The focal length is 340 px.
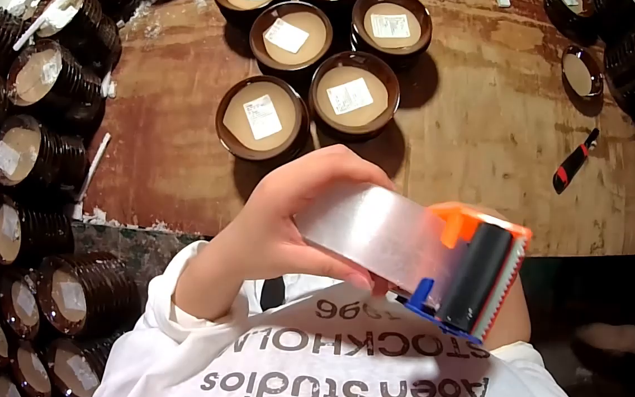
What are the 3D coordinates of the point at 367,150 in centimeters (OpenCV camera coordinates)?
(9.7, -9.1, 65.2)

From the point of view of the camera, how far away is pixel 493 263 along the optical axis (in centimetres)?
14.7

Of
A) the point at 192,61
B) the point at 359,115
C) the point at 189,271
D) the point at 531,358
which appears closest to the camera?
the point at 189,271

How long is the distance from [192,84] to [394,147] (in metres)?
0.446

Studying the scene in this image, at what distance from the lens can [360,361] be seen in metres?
0.228

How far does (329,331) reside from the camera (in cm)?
25.9

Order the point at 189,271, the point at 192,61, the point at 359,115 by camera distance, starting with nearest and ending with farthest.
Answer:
the point at 189,271
the point at 359,115
the point at 192,61

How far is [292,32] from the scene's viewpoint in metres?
0.579

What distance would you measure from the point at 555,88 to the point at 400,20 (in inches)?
16.96

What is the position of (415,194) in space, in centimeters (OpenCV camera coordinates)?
(19.1, -0.7, 65.1)

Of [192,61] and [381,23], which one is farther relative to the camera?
[192,61]

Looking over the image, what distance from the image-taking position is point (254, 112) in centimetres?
57.3

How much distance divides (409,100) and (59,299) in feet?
2.579

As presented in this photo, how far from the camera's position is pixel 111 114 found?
2.237 feet

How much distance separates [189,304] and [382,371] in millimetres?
160

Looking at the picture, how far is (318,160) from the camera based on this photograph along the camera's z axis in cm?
19.3

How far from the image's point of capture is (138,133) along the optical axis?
680 millimetres

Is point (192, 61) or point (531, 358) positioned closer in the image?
point (531, 358)

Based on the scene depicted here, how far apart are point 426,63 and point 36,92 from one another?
0.789 meters

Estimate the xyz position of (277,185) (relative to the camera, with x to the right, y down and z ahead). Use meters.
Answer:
(-0.023, -0.007, 0.196)

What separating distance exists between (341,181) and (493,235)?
0.088 meters

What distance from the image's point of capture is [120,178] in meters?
0.676

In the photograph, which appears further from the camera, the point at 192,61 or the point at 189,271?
the point at 192,61
